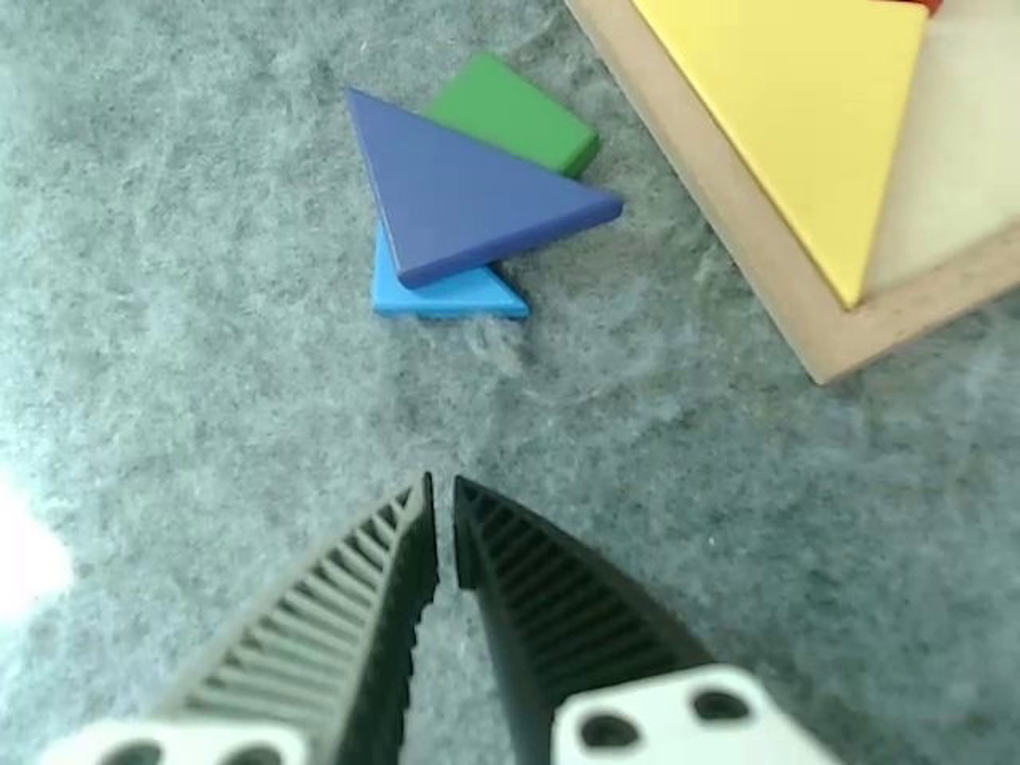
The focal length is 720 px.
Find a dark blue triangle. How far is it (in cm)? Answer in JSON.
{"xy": [464, 201], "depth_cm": 14.2}
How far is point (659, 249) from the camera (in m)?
0.15
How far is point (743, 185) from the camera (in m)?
0.15
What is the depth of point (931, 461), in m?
0.14
